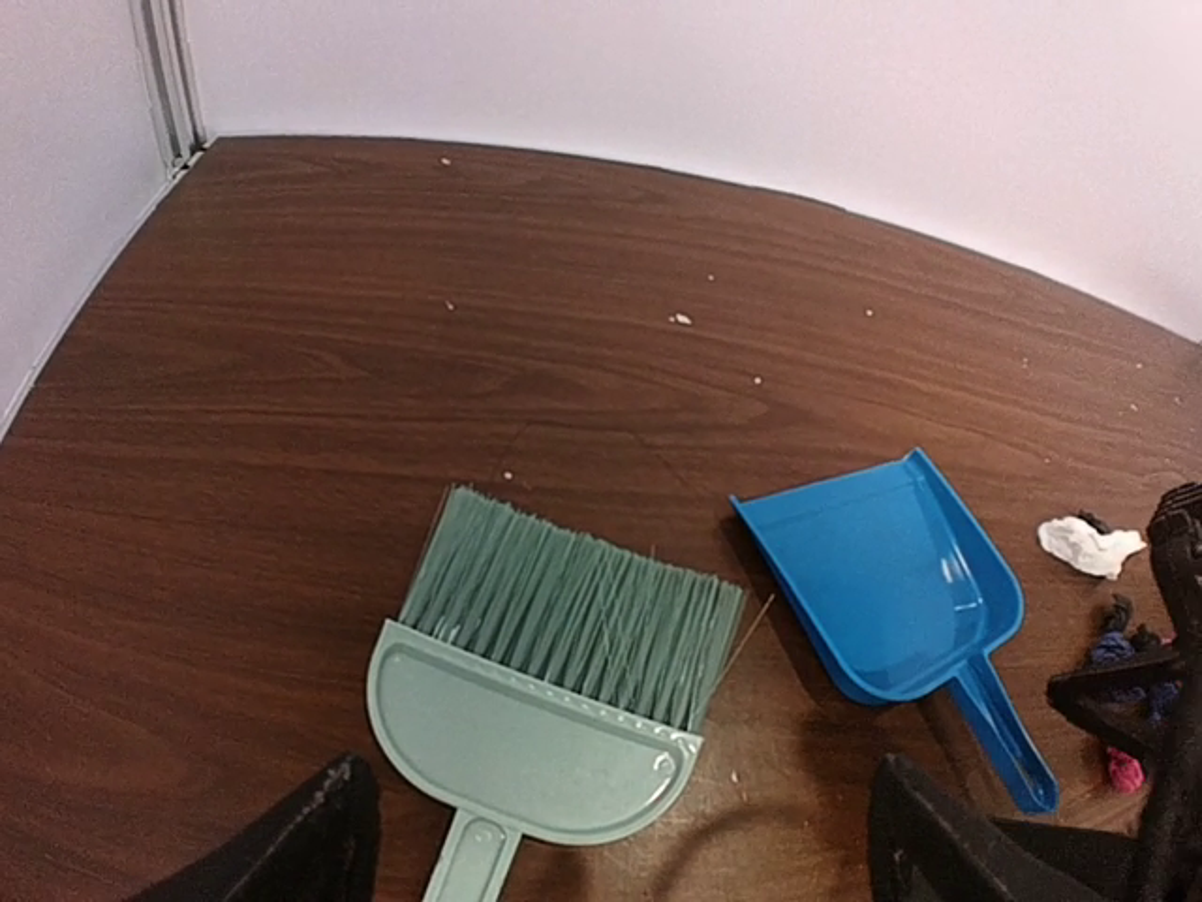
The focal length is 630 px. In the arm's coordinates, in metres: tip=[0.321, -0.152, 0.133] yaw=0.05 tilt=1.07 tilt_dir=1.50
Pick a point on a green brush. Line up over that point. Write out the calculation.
Green brush: pixel (545, 677)
Spot straight below the gripper: (552, 834)
Error right in the picture ≈ -0.005 m
Error up in the picture ≈ 0.055 m
Picture right, in the arm's axes = (cos(yaw), sin(yaw)) = (cos(0.05), sin(0.05)) = (0.999, 0.050)
Picture up, in the arm's axes = (-sin(yaw), cos(yaw)) = (-0.050, 0.999)
Move = error right × picture right + error up × picture up = -0.005 × (0.999, 0.050) + 0.055 × (-0.050, 0.999) = (-0.008, 0.055) m
New position = tip + move = (0.321, -0.152) + (-0.008, 0.055) = (0.313, -0.097) m
Length of the move = √((-0.008)² + 0.055²) = 0.056 m
Already lined up (within 0.02 m)? 0.056 ≥ 0.02, so no
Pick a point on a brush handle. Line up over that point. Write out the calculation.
Brush handle: pixel (477, 846)
Spot straight below the gripper: (552, 834)
Error right in the picture ≈ -0.024 m
Error up in the picture ≈ -0.006 m
Picture right, in the arm's axes = (cos(yaw), sin(yaw)) = (cos(0.05), sin(0.05)) = (0.999, 0.050)
Picture up, in the arm's axes = (-sin(yaw), cos(yaw)) = (-0.050, 0.999)
Move = error right × picture right + error up × picture up = -0.024 × (0.999, 0.050) + (-0.006) × (-0.050, 0.999) = (-0.024, -0.007) m
New position = tip + move = (0.321, -0.152) + (-0.024, -0.007) = (0.297, -0.159) m
Length of the move = √((-0.024)² + (-0.007)²) = 0.025 m
Already lined up (within 0.02 m)? 0.025 ≥ 0.02, so no
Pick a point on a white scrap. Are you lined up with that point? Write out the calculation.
White scrap: pixel (1071, 540)
Spot straight below the gripper: (552, 834)
Error right in the picture ≈ 0.282 m
Error up in the picture ≈ 0.131 m
Picture right, in the arm's axes = (cos(yaw), sin(yaw)) = (cos(0.05), sin(0.05)) = (0.999, 0.050)
Picture up, in the arm's axes = (-sin(yaw), cos(yaw)) = (-0.050, 0.999)
Move = error right × picture right + error up × picture up = 0.282 × (0.999, 0.050) + 0.131 × (-0.050, 0.999) = (0.275, 0.145) m
New position = tip + move = (0.321, -0.152) + (0.275, 0.145) = (0.596, -0.007) m
Length of the move = √(0.275² + 0.145²) = 0.311 m
Lined up (within 0.02 m)? 0.311 ≥ 0.02, so no
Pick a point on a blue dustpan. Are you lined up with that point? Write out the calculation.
Blue dustpan: pixel (894, 581)
Spot straight below the gripper: (552, 834)
Error right in the picture ≈ 0.152 m
Error up in the picture ≈ 0.108 m
Picture right, in the arm's axes = (cos(yaw), sin(yaw)) = (cos(0.05), sin(0.05)) = (0.999, 0.050)
Picture up, in the arm's axes = (-sin(yaw), cos(yaw)) = (-0.050, 0.999)
Move = error right × picture right + error up × picture up = 0.152 × (0.999, 0.050) + 0.108 × (-0.050, 0.999) = (0.146, 0.115) m
New position = tip + move = (0.321, -0.152) + (0.146, 0.115) = (0.467, -0.037) m
Length of the move = √(0.146² + 0.115²) = 0.186 m
Lined up (within 0.02 m)? 0.186 ≥ 0.02, so no
